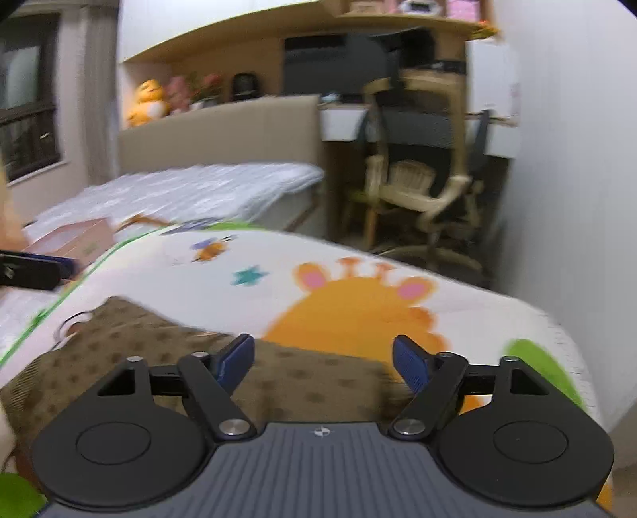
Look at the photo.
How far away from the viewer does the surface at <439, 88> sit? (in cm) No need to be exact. 77
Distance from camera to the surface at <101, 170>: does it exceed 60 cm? yes
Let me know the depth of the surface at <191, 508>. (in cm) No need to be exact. 3
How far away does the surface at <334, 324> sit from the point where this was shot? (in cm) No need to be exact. 27
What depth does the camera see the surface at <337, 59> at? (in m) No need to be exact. 1.32
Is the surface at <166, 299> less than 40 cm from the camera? yes
